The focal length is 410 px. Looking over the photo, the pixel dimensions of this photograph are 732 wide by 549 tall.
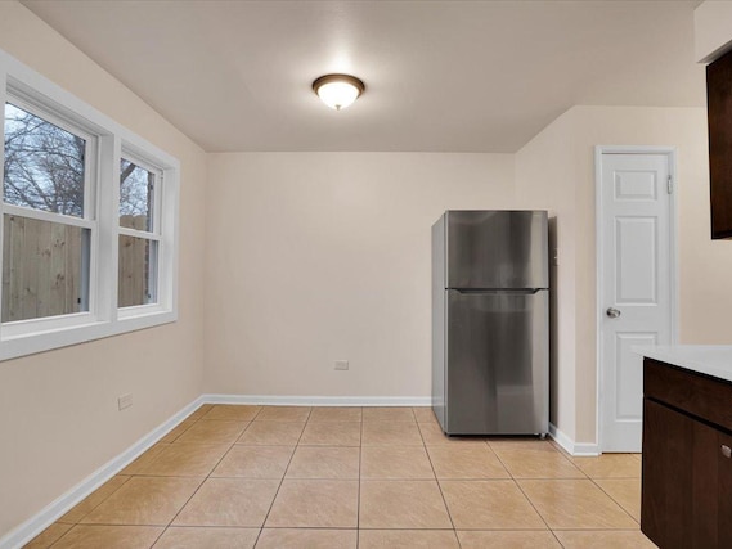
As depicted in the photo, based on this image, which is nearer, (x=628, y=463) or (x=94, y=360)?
(x=94, y=360)

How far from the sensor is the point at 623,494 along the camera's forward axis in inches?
94.5

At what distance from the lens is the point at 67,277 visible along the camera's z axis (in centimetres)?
231

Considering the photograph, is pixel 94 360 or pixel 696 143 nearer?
pixel 94 360

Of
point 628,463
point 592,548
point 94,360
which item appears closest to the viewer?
point 592,548

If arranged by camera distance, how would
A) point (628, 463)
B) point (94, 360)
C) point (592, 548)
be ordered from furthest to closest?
point (628, 463)
point (94, 360)
point (592, 548)

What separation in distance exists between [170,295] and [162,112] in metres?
1.43

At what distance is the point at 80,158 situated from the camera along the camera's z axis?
243 cm

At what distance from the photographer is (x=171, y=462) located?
108 inches

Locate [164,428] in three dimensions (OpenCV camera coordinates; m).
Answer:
(-1.59, 1.21, 3.20)

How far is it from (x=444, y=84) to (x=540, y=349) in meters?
2.06

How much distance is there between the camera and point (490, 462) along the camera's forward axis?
281 centimetres

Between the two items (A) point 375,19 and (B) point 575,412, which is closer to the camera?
(A) point 375,19

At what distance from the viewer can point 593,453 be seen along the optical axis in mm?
2906

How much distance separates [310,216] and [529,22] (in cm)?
255

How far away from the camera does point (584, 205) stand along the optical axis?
2927 millimetres

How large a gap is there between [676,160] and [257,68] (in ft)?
9.49

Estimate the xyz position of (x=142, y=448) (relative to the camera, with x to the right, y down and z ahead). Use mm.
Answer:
(-1580, 1224, 2867)

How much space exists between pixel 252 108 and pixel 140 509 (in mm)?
2626

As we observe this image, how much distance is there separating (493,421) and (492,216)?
158cm

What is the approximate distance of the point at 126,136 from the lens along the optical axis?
2669 millimetres

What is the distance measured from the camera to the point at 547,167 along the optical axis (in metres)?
3.36

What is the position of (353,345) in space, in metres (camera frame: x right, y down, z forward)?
(-0.13, 0.70, 4.04)
